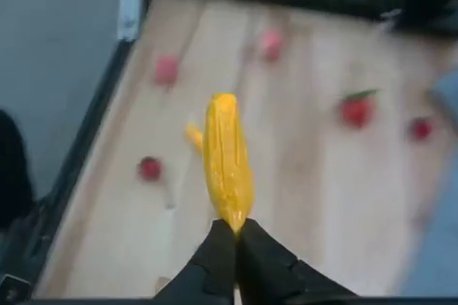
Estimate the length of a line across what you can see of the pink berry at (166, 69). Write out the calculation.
Physical size ≈ 3.2 cm
Edge pixels: (166, 55), (166, 84)
Size in the image = 84 − 55 = 29 px
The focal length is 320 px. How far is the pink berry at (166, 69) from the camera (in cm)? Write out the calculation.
Distance from the camera = focal length × physical size ÷ size in the image = 320 × 3.2 ÷ 29 = 35.3 cm
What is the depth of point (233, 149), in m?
0.111
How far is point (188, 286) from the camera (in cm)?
6.2
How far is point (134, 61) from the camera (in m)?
0.377
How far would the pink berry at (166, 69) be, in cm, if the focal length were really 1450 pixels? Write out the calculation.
Distance from the camera = focal length × physical size ÷ size in the image = 1450 × 3.2 ÷ 29 = 160.0 cm
